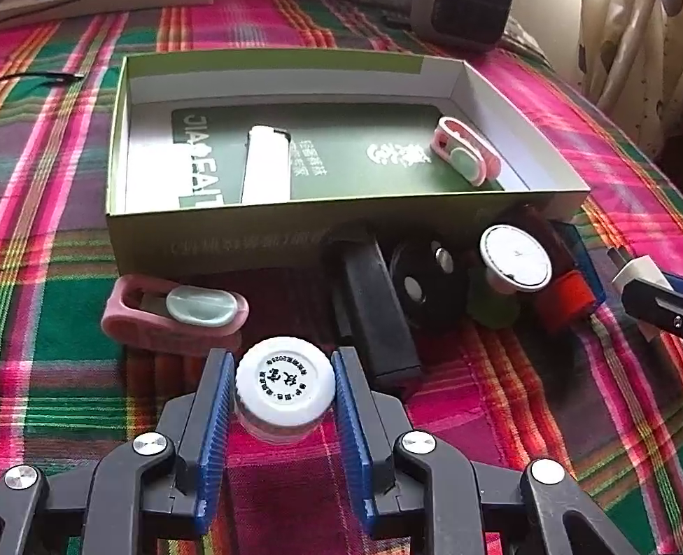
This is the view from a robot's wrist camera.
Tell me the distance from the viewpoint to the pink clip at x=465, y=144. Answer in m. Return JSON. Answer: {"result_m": 0.239}
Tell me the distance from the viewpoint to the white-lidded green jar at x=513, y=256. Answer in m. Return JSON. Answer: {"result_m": 0.168}
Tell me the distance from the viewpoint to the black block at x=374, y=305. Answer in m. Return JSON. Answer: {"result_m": 0.144}
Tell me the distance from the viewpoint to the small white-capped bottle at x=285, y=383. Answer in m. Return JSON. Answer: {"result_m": 0.111}
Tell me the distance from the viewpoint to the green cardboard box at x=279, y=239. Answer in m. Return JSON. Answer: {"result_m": 0.157}
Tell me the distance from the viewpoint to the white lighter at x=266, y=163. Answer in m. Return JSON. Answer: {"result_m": 0.199}
